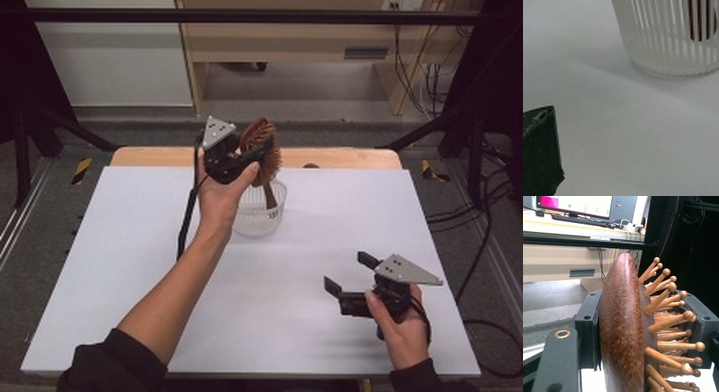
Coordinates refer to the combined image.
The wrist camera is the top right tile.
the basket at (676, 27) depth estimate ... 10.5 in
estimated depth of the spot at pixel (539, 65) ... 15.3 in
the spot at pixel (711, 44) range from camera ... 11.2 in
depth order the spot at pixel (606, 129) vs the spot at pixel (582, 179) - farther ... the spot at pixel (606, 129)
